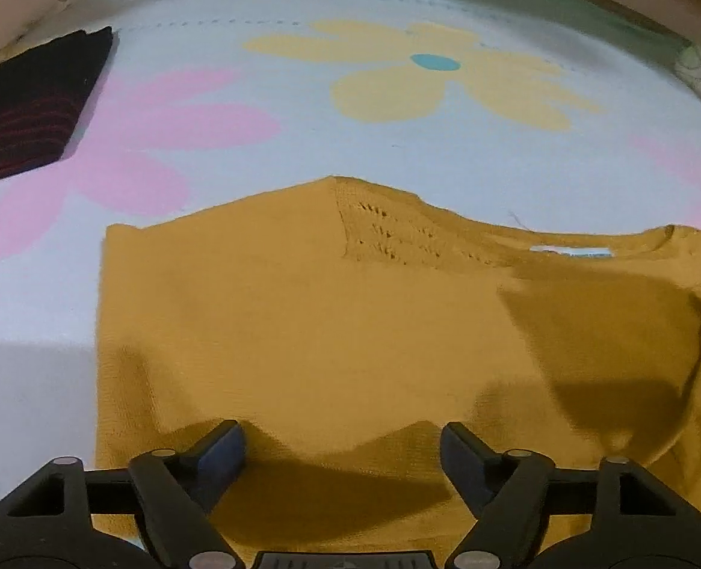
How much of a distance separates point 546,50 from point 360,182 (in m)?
0.399

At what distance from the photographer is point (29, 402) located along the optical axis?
13.6 cm

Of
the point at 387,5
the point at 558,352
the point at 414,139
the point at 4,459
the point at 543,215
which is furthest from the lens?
the point at 387,5

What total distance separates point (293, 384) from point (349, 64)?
28.5 centimetres

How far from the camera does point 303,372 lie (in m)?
0.158

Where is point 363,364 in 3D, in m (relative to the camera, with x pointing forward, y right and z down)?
(0.162, 0.005, 0.029)

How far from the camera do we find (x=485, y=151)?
276mm

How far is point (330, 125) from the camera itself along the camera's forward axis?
27.3 centimetres

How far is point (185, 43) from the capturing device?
0.348m

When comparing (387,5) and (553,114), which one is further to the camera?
(387,5)

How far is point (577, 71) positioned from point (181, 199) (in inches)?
17.75

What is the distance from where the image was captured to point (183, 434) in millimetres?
135

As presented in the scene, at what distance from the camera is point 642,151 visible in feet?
1.064

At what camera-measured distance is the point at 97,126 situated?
25.6 cm

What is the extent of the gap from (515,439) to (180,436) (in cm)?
11.7

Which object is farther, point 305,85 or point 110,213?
point 305,85

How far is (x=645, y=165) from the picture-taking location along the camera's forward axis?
309 millimetres

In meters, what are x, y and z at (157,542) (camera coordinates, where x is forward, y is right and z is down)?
(0.062, -0.033, 0.044)

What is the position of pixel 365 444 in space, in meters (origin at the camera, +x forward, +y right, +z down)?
(0.138, 0.005, 0.051)

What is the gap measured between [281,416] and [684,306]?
0.689 feet

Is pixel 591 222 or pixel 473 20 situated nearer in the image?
pixel 591 222

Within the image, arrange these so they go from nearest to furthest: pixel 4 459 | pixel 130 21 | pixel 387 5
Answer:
pixel 4 459 < pixel 130 21 < pixel 387 5

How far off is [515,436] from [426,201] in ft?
0.436
